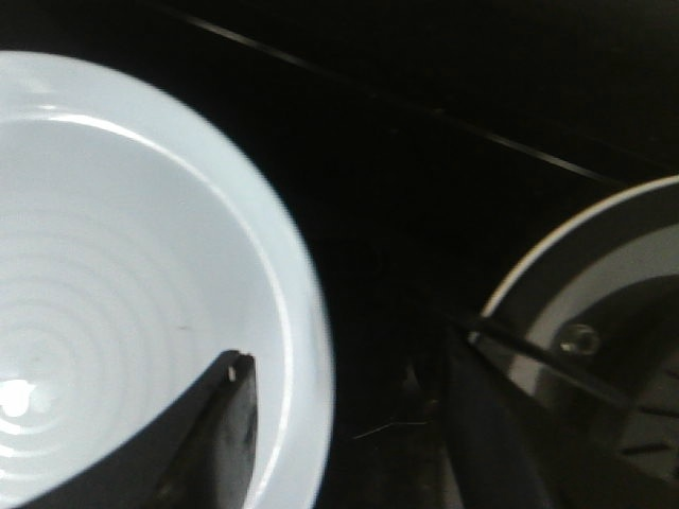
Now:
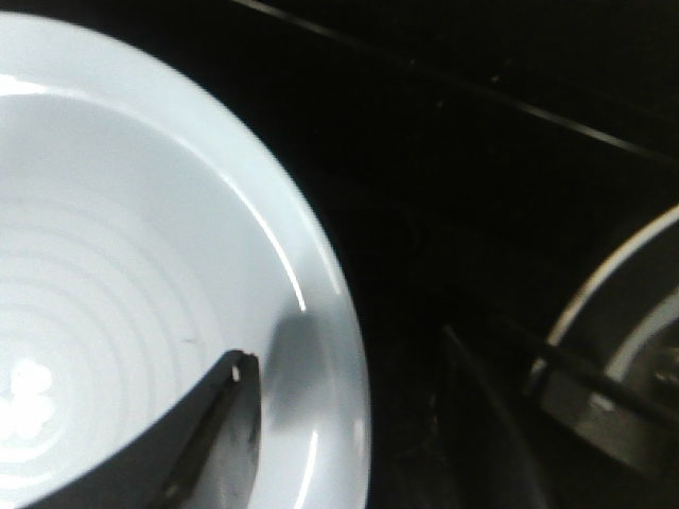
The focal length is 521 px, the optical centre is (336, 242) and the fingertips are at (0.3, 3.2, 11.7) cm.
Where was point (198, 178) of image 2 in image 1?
[193, 190]
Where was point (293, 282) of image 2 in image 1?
[275, 282]
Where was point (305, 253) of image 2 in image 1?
[286, 258]
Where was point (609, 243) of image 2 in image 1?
[526, 243]
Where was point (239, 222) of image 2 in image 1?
[229, 230]
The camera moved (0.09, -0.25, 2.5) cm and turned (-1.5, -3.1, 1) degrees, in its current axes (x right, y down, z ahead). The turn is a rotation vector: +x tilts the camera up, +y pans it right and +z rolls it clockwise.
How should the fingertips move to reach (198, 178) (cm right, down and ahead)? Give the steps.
In image 1: (193, 190)
Lens distortion: small
With the camera's turn undone = (193, 190) rotated by (1.5, 3.1, -1) degrees = (222, 179)
Parallax in x = 222 - 198 = 24 px
Pixels from centre = 222 - 336 = -114 px
Depth = (focal length · move right - pixels from centre · move ahead) / parallax = (521 · 0.09 - (-114) · 2.5) / 24 = (46.89 - (-285)) / 24 = 331.89 / 24 = 13.8 cm
Right of the camera = (x - centre x) · depth / focal length = (198 - 336) · 13.8 / 521 = -3.7 cm
Down from the camera = (y - centre y) · depth / focal length = (178 - 242) · 13.8 / 521 = -1.7 cm
Offset = (right, down, depth) - fingertips = (-3.7, -1.7, 13.8) - (0.3, 3.2, 11.7) = (-4.0, -4.9, 2.1) cm
Between the fingers? no
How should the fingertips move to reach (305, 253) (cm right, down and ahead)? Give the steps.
In image 1: (286, 258)
Lens distortion: small, but the shift is too small to rely on once the turn is undone
Depth by eye ≈ 11.8 cm
Right of the camera = (x - centre x) · depth / focal length = (305 - 336) · 11.8 / 521 = -0.7 cm
Down from the camera = (y - centre y) · depth / focal length = (253 - 242) · 11.8 / 521 = 0.2 cm
Offset = (right, down, depth) - fingertips = (-0.7, 0.2, 11.8) - (0.3, 3.2, 11.7) = (-1.0, -3.0, 0.1) cm
Between the fingers? no
